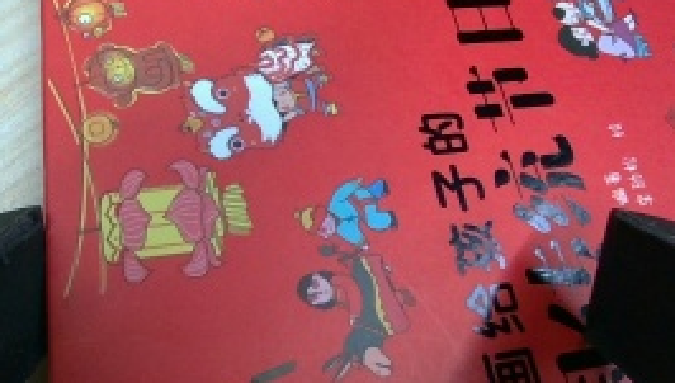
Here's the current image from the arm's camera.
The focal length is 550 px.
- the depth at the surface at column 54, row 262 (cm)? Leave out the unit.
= 7.8
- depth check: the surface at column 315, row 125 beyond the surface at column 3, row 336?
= yes
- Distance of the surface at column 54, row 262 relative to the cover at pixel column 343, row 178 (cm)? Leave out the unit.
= 4.7
